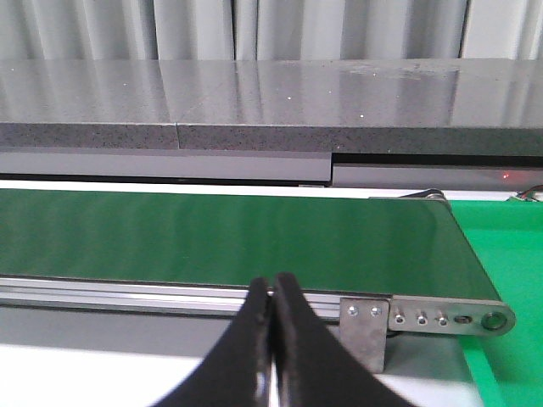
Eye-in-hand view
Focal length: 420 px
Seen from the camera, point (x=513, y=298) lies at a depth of 383 millimeters.
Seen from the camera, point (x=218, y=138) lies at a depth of 588 millimeters.
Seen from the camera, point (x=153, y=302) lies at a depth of 311 millimeters.
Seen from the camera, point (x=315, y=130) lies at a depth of 566 millimeters.
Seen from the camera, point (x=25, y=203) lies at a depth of 431 millimeters.
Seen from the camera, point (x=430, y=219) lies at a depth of 382 millimeters.
